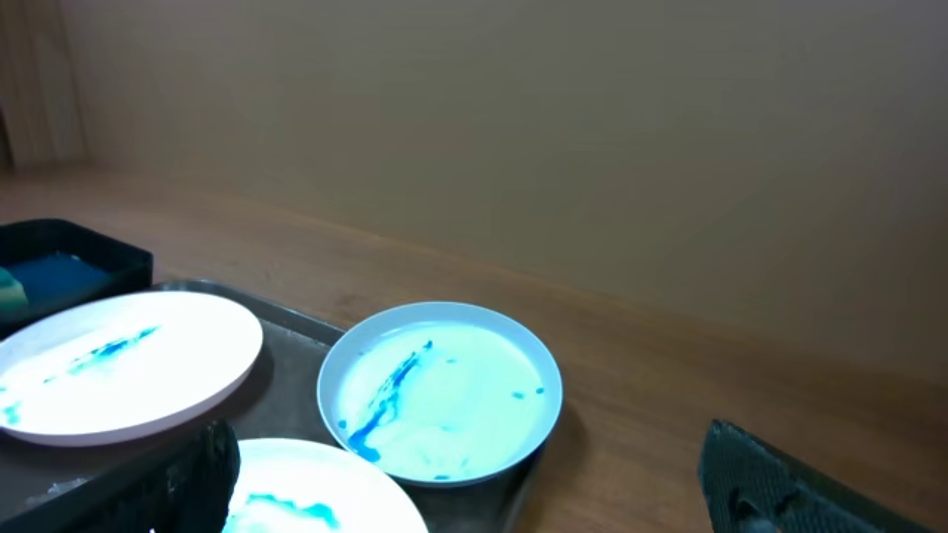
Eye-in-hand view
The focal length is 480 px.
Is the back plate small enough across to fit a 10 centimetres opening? No
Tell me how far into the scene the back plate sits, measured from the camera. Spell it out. Thirty-eight centimetres
